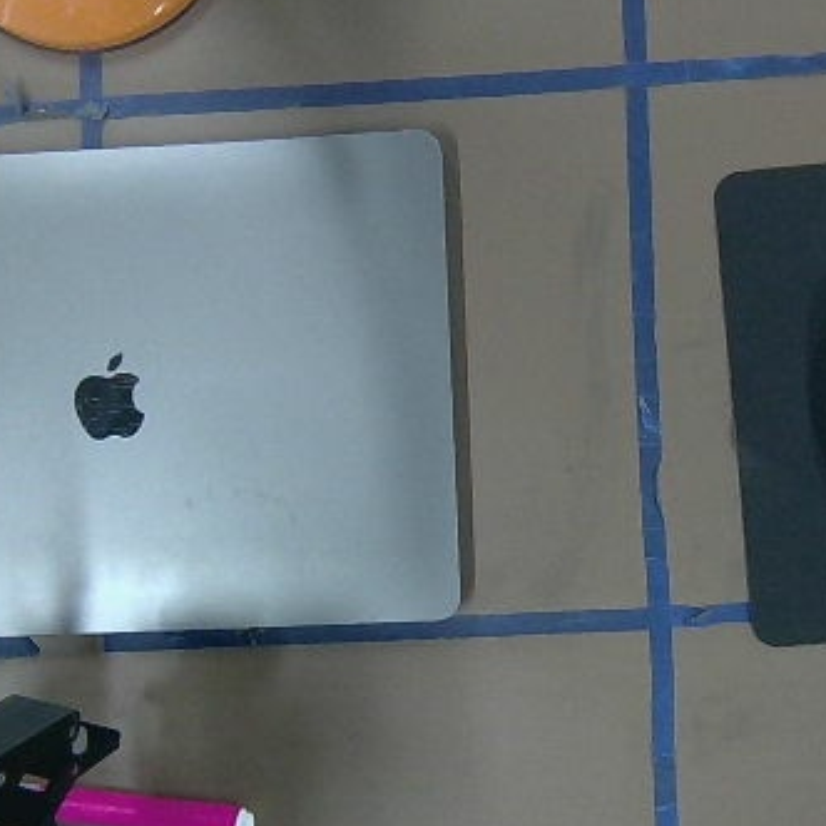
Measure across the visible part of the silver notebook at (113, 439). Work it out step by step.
Real size: about 20.9 cm
Edges: (100, 151), (122, 630)
Size in the image = sqrt((122 - 100)^2 + (630 - 151)^2) = 480 px
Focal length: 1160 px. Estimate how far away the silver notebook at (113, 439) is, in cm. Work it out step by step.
Distance from the camera = focal length * real size / size in the image = 1160 * 20.9 / 480 = 50.5 cm
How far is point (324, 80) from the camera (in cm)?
50.3
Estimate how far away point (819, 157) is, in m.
0.498
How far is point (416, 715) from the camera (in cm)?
50.7
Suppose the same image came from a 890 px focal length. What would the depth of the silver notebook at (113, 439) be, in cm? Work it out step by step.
Distance from the camera = focal length * real size / size in the image = 890 * 20.9 / 480 = 38.8 cm
